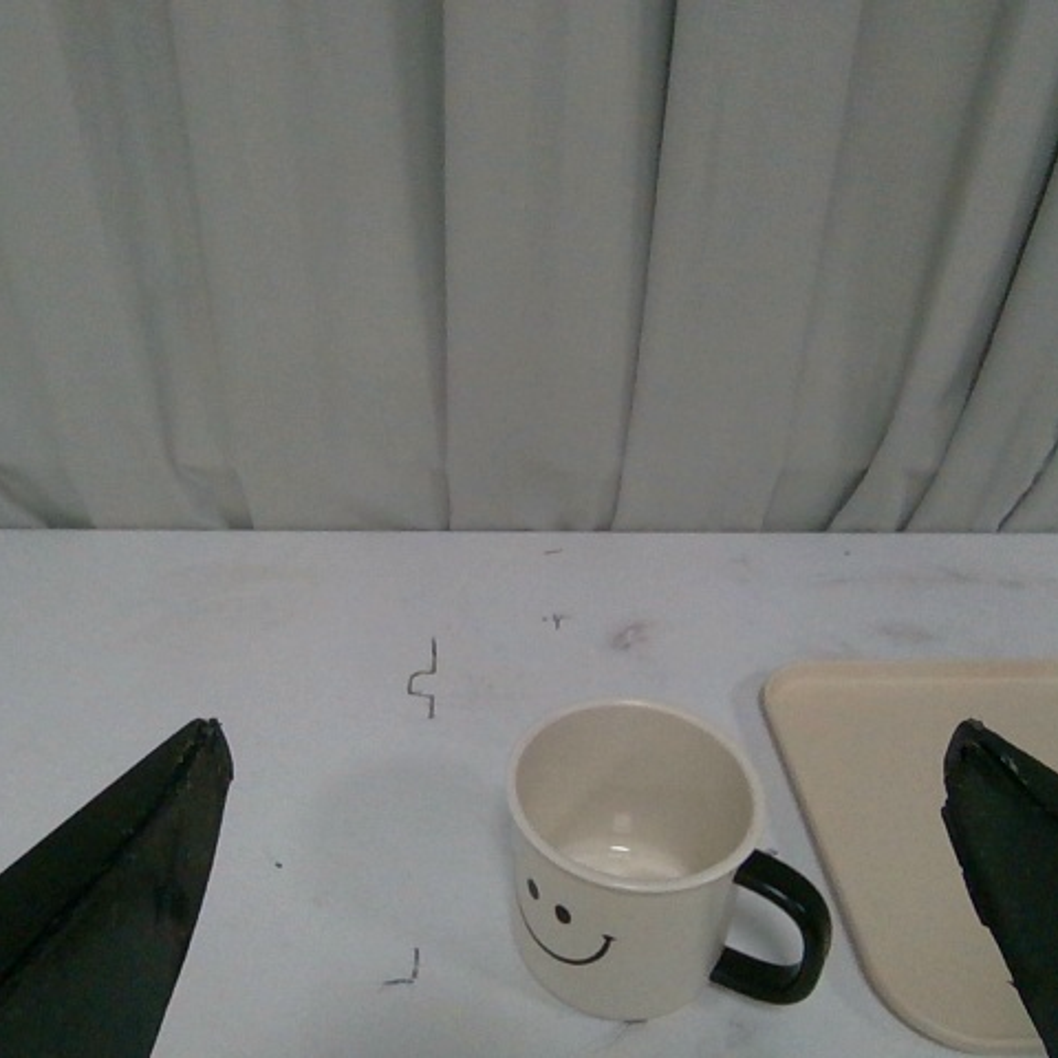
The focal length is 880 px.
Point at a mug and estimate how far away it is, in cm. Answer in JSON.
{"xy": [633, 803], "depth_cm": 39.0}
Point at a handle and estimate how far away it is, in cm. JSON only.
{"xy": [770, 981], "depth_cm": 33.0}
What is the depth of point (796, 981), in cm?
32.1
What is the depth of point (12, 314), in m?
0.535
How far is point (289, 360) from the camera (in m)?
0.545
